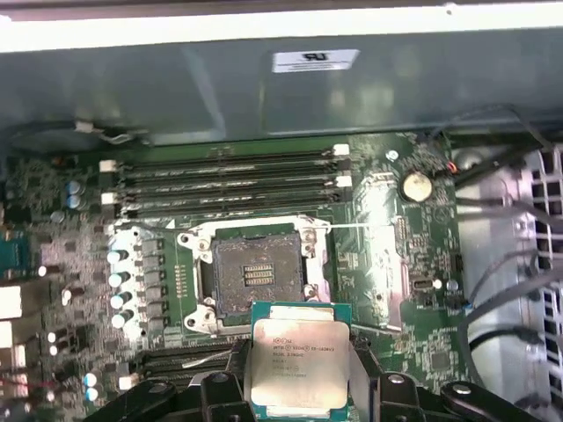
Query: depth from camera for the bare socket at pixel (258, 277)
I need it in mm. Answer in a sentence.
Result: The distance from the camera to the bare socket at pixel (258, 277) is 236 mm.
Query: depth from camera for point (149, 388)
I need it in mm. Answer in a sentence.
Result: The distance from the camera to point (149, 388) is 103 mm.
Query: depth from camera for the board at pixel (426, 256)
I need it in mm. Answer in a sentence.
Result: The distance from the camera to the board at pixel (426, 256) is 245 mm.
Query: depth from camera for the cpu at pixel (296, 360)
I need it in mm. Answer in a sentence.
Result: The distance from the camera to the cpu at pixel (296, 360) is 152 mm.
Query: depth from camera for point (179, 165)
I need it in mm. Answer in a sentence.
Result: The distance from the camera to point (179, 165) is 234 mm.
Query: depth from camera for point (222, 194)
I need it in mm. Answer in a sentence.
Result: The distance from the camera to point (222, 194) is 235 mm.
Query: Depth comparison between point (214, 206) and point (109, 409): which is farther? Answer in a sentence.
Result: When point (214, 206) and point (109, 409) are compared by camera distance, the farther is point (214, 206).
